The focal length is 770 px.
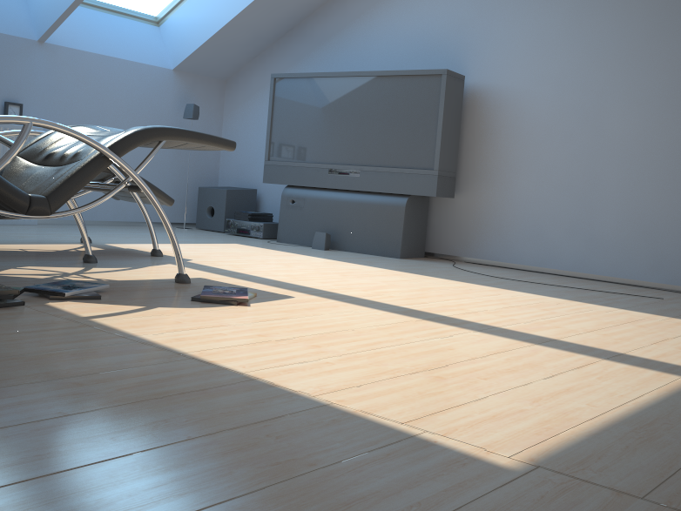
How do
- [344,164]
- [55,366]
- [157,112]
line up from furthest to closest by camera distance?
[157,112] > [344,164] > [55,366]

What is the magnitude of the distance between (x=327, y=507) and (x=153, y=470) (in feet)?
0.99

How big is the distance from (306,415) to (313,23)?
19.5ft

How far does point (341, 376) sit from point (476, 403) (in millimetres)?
361

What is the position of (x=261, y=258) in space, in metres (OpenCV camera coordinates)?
(-0.52, 0.02, 5.08)

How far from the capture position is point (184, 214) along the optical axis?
24.9 feet

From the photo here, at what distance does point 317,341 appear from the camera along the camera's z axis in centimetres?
247

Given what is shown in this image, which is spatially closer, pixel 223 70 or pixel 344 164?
pixel 344 164

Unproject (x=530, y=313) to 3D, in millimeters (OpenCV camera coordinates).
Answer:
(857, 262, 3517)

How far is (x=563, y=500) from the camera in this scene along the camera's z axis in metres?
1.31

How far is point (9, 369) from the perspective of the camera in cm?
183

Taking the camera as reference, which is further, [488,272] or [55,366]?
[488,272]

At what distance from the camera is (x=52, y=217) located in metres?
3.09

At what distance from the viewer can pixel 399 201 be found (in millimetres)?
5933

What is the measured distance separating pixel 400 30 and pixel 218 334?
463cm

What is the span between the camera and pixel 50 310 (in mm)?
2616

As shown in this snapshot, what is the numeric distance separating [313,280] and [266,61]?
3959 millimetres

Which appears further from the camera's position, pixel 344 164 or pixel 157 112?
pixel 157 112

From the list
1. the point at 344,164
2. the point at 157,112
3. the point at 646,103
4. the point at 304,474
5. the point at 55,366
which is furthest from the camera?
the point at 157,112

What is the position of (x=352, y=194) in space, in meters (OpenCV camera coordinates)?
(0.09, -0.49, 6.19)

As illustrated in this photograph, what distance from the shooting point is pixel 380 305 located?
3393 millimetres

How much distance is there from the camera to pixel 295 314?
2.95 meters

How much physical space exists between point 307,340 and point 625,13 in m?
3.98
